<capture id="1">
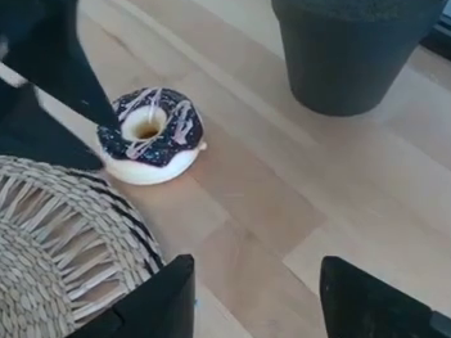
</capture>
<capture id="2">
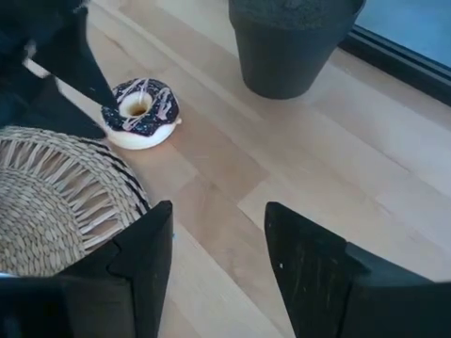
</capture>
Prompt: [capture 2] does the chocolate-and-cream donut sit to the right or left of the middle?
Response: left

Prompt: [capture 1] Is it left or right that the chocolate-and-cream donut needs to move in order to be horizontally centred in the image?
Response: right

